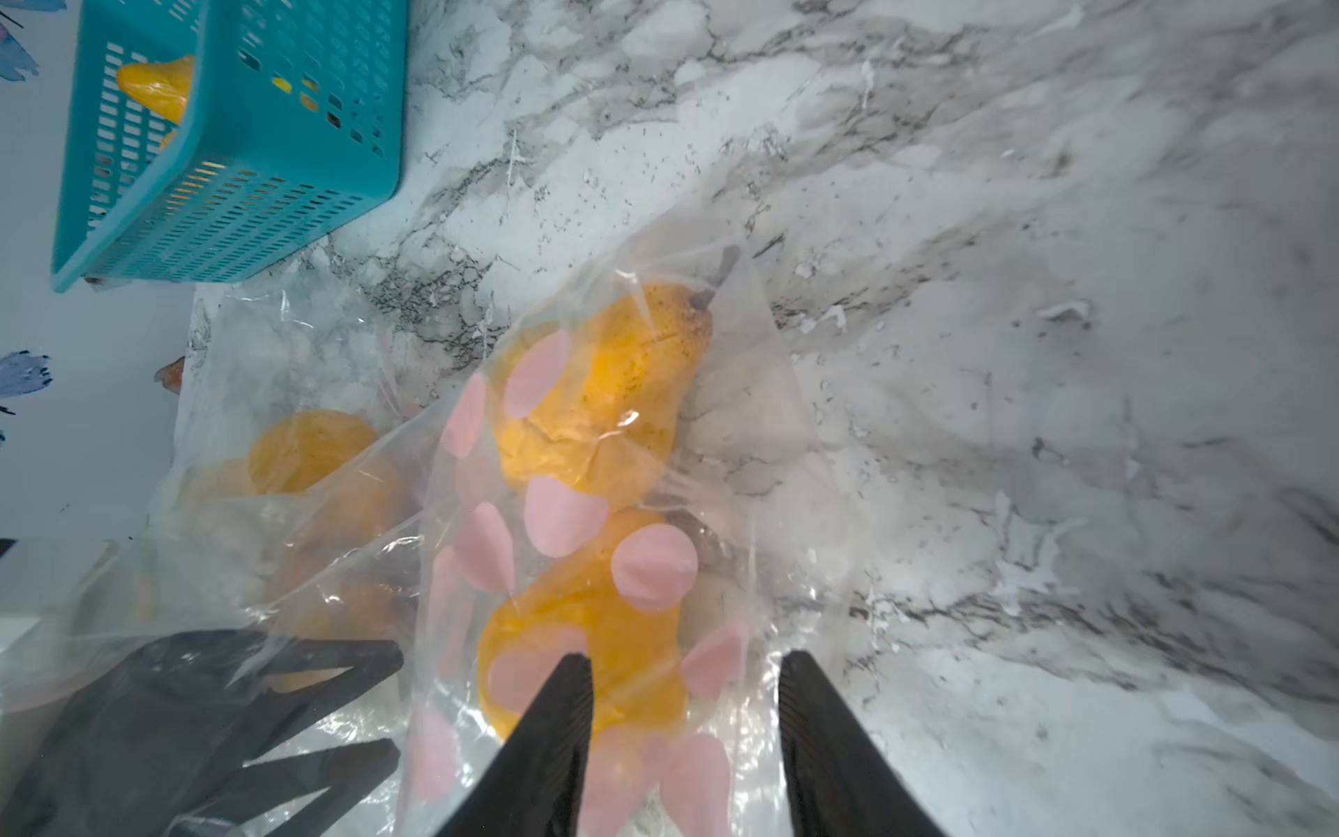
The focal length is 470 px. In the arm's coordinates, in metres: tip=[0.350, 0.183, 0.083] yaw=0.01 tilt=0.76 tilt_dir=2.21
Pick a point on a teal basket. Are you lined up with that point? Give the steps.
Teal basket: pixel (276, 161)
Spot straight below the gripper: (784, 600)
Error right in the picture ≈ -0.243 m
Error up in the picture ≈ 0.189 m
Picture right, in the arm's axes = (cos(yaw), sin(yaw)) = (cos(0.01), sin(0.01)) = (1.000, 0.010)
Picture up, in the arm's axes = (-sin(yaw), cos(yaw)) = (-0.010, 1.000)
Move = error right · picture right + error up · picture up = -0.243 · (1.000, 0.010) + 0.189 · (-0.010, 1.000) = (-0.245, 0.187) m
Target = tip + move = (0.350, 0.183) + (-0.245, 0.187) = (0.105, 0.370) m
Distance to move = √((-0.245)² + 0.187²) = 0.308 m
Lined up (within 0.02 m)? 0.308 ≥ 0.02, so no
